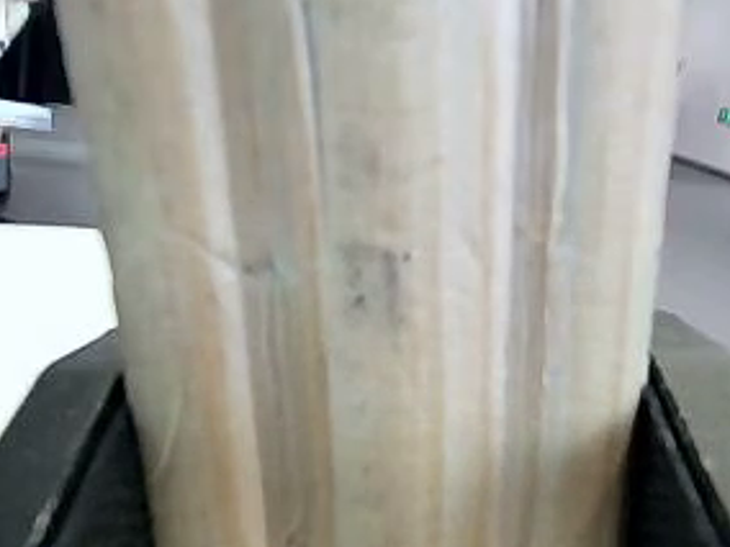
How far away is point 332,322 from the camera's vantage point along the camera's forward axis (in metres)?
0.062

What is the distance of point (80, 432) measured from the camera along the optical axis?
2.49 inches

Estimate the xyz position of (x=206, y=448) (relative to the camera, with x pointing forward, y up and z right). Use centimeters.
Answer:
(6.7, -1.5, -1.4)

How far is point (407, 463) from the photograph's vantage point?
0.214 feet

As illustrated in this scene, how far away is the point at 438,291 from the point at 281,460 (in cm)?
2.0

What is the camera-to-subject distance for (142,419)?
68 millimetres

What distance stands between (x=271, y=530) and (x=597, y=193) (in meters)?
0.040

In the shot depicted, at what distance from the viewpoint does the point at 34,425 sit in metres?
0.065

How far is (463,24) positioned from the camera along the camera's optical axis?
0.056m

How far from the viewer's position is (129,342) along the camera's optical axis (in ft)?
0.217

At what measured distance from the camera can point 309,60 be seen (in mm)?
57

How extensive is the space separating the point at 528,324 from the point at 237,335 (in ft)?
0.077

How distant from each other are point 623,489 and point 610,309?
0.018 metres

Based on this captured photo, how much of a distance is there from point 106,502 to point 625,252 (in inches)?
1.82

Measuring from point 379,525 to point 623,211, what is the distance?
0.033 metres

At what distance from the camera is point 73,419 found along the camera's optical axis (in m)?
0.065

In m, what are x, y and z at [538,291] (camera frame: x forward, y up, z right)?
(0.062, -0.001, 0.014)

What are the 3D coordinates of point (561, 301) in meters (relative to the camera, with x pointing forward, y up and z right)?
(0.062, -0.002, 0.016)
